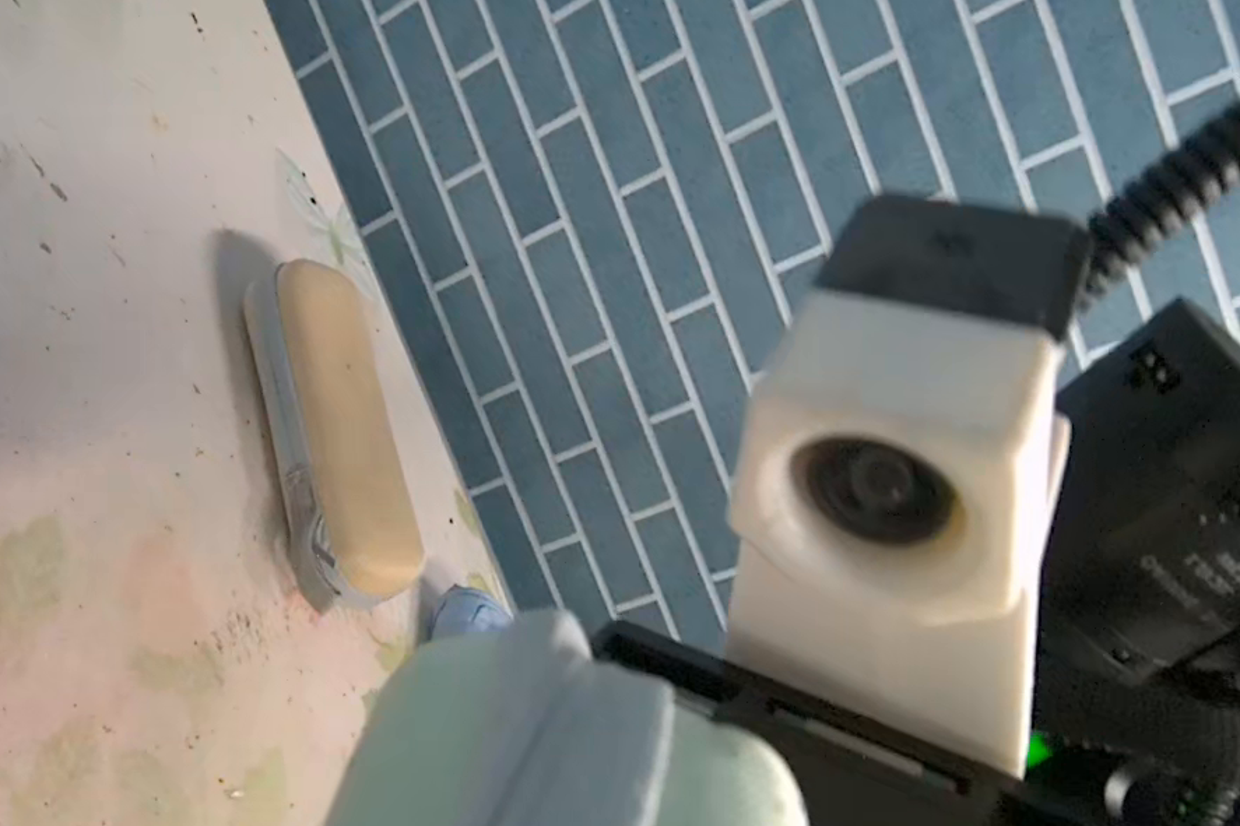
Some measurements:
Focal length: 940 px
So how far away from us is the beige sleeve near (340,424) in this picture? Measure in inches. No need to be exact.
Roughly 19 inches.

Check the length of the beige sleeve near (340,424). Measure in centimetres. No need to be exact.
Roughly 17 centimetres.

